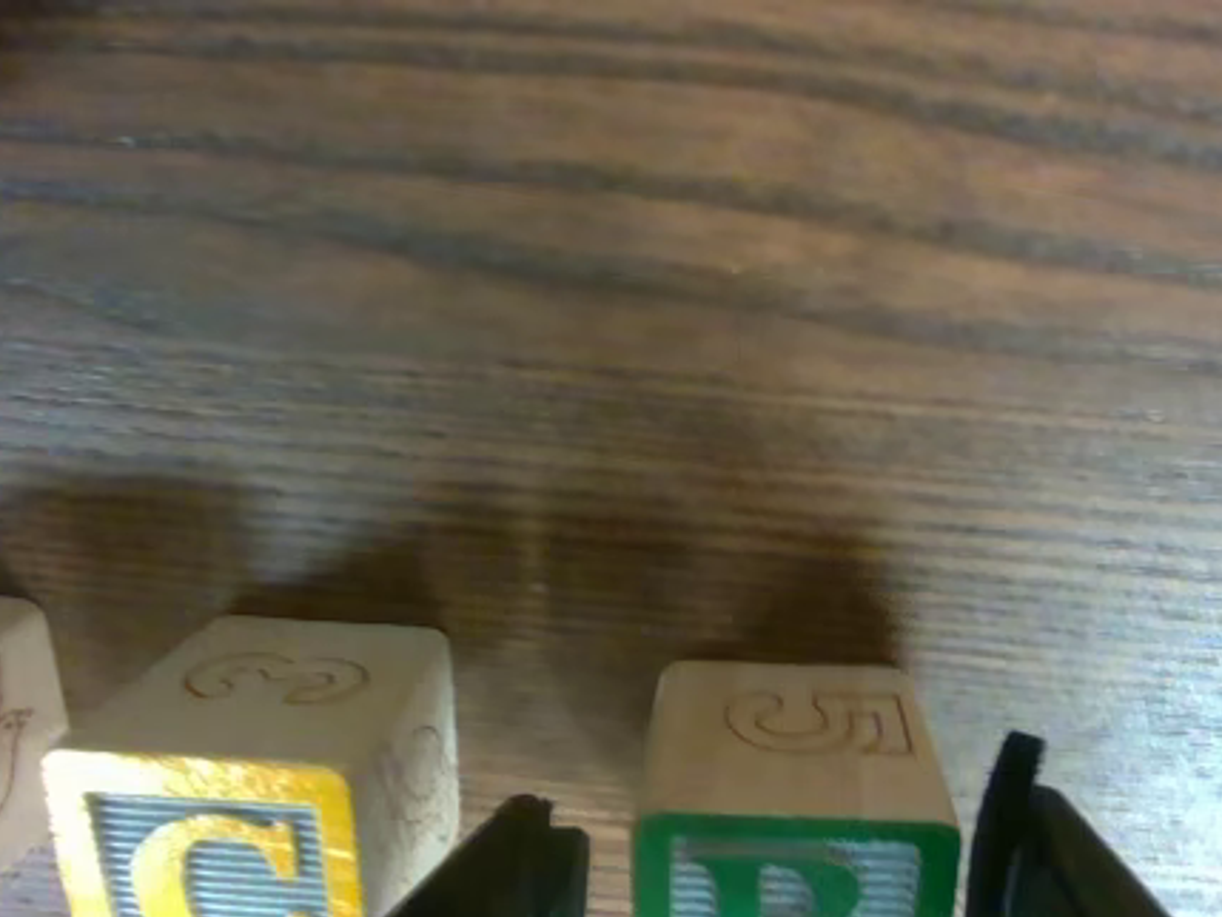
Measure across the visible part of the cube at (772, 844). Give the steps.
Physical size ~ 2.9 cm
Endpoints: (636, 844), (958, 844)
Apparent size = 958 - 636 = 322 px
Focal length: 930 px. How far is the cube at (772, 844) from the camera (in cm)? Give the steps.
Depth = focal length * physical size / apparent size = 930 * 2.9 / 322 = 8.4 cm
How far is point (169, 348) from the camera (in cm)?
10.2
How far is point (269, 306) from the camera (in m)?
0.100
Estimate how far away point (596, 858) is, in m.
0.122
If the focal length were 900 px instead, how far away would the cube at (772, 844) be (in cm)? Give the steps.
Depth = focal length * physical size / apparent size = 900 * 2.9 / 322 = 8.1 cm
